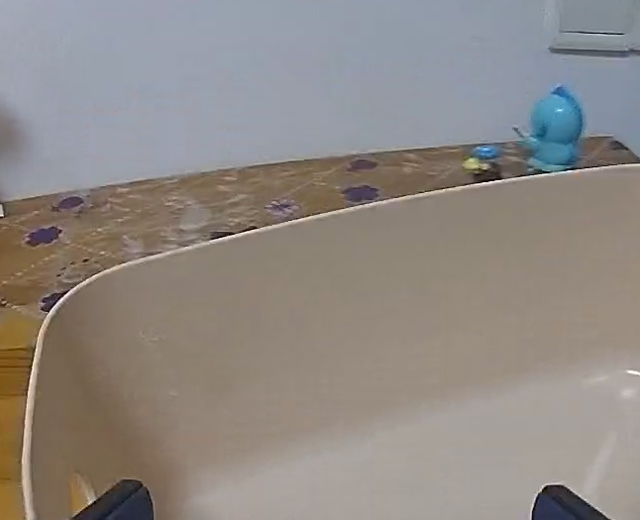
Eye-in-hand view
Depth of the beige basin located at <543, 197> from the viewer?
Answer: approximately 315 mm
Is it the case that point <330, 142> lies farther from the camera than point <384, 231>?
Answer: yes
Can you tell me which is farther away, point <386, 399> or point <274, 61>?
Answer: point <274, 61>
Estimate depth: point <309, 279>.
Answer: approximately 295 mm
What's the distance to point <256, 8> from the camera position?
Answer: approximately 570 mm
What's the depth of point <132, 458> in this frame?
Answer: approximately 281 mm
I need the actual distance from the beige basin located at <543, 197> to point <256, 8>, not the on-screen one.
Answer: approximately 344 mm
